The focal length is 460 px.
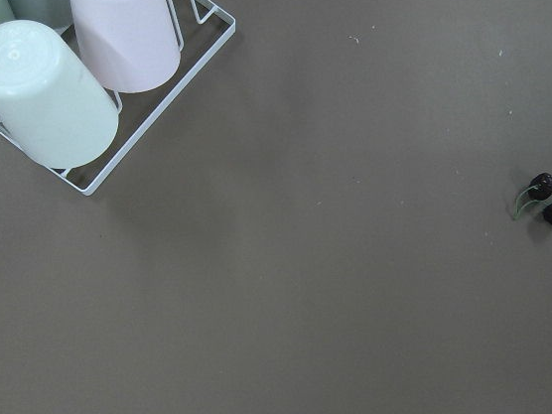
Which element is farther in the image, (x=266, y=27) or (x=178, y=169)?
(x=266, y=27)

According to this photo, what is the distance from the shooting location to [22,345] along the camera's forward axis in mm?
392

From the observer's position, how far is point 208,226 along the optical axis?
1.415 feet

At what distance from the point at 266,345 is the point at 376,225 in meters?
0.155

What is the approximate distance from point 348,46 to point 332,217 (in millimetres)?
188

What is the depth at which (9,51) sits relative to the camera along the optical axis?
11.18 inches

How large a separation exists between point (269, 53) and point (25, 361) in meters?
0.364

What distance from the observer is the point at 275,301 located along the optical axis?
1.379 ft

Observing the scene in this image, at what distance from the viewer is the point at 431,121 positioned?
18.88 inches

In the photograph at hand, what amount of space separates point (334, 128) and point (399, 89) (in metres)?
0.086

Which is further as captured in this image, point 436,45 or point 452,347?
point 436,45

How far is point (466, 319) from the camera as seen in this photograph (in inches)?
17.06

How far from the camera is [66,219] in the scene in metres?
0.420

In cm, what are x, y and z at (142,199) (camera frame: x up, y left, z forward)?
(0.7, 12.3, 43.2)

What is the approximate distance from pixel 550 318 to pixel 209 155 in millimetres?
369

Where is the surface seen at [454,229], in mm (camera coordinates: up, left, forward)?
(-23, -177, 454)

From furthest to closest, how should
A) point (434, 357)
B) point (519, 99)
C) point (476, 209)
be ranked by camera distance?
point (519, 99) → point (476, 209) → point (434, 357)

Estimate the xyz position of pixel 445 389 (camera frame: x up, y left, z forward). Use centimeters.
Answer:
(-16.8, -15.6, 41.6)

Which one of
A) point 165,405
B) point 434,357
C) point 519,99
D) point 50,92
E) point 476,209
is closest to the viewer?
point 50,92

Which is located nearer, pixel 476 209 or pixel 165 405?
pixel 165 405

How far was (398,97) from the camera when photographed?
1.583 ft

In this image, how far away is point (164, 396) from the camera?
39.2cm

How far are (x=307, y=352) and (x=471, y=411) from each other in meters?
0.161
